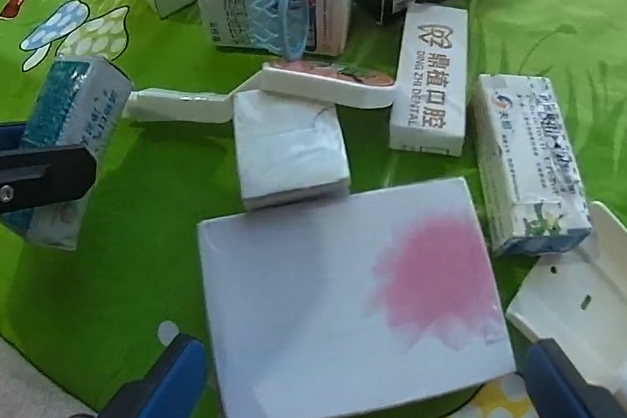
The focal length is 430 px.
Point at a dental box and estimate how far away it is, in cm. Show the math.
Pixel: (430, 81)
Edges: (397, 75), (467, 83)
Apparent size = √((467 - 397)² + (83 - 75)²) = 70 px
Real size ≈ 3.0 cm
Depth = focal length · real size / apparent size = 430 · 3.0 / 70 = 18.4 cm
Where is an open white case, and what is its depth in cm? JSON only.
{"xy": [609, 323], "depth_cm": 15.5}
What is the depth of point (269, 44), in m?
0.15
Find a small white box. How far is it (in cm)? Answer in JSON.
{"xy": [288, 150], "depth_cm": 12.6}
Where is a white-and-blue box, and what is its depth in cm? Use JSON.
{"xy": [530, 164], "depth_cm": 14.9}
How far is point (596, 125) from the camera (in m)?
0.19
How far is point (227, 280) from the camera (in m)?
0.12
